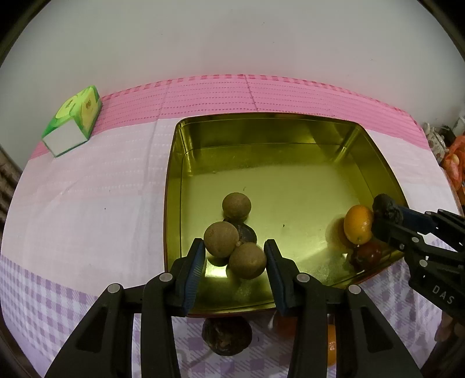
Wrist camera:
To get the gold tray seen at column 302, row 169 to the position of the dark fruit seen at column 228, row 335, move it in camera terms 86 millimeters left, 130 millimeters down and 102 millimeters back.
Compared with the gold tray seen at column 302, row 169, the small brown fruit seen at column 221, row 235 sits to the left in the photo.
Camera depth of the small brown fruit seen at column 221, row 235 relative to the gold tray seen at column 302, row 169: closer.
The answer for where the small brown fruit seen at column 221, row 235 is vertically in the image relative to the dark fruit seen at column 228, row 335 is up.
